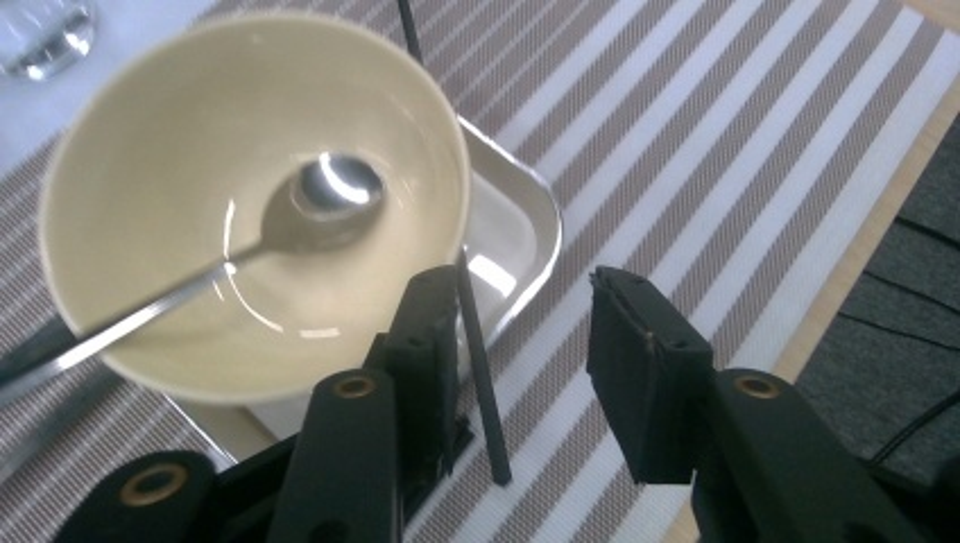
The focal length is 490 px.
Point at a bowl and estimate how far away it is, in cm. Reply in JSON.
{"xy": [270, 89], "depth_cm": 17.2}
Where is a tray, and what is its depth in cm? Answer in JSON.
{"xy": [515, 231], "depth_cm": 20.7}
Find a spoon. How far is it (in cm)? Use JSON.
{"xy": [324, 204], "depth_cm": 18.1}
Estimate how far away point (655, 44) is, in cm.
23.6
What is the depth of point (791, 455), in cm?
5.7
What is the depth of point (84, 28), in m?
0.231
